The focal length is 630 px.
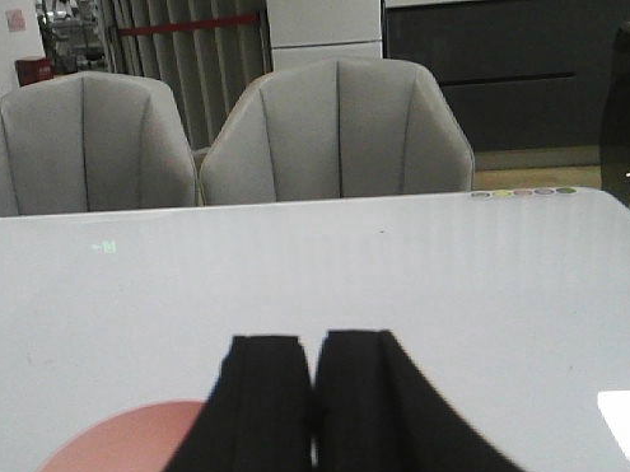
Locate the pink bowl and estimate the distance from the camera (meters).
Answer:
(105, 465), 0.381 meters

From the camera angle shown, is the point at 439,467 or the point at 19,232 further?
the point at 19,232

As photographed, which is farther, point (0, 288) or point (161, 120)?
point (161, 120)

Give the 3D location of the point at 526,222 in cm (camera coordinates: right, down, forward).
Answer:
(25.6, -1.7, 76.9)

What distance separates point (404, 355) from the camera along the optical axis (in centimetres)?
10.6

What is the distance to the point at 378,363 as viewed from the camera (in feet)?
0.35

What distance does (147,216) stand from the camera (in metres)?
0.90

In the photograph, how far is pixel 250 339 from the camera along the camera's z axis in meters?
0.11

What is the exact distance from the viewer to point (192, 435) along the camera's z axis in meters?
0.08

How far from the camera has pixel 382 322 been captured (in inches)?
23.01

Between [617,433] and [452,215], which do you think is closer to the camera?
[617,433]

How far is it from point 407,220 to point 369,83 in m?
0.43

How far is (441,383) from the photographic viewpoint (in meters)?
0.49

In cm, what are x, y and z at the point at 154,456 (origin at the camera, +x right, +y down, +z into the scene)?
(-10.0, 13.6, 39.5)

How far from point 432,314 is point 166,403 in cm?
28.1

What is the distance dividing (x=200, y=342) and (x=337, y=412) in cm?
49.8

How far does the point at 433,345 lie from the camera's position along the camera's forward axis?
54.3 cm

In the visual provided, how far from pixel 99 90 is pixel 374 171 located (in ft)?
1.83
